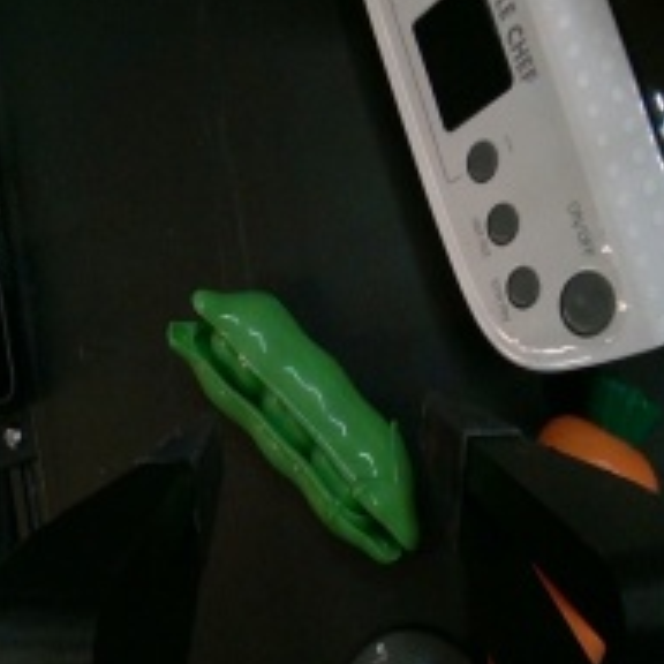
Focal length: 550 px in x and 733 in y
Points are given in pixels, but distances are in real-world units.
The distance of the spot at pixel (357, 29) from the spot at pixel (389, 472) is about 4.5 in.
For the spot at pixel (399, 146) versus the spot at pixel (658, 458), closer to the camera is the spot at pixel (658, 458).
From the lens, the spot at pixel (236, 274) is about 7.8 in away.
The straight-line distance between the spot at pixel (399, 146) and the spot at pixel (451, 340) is 2.0 in.
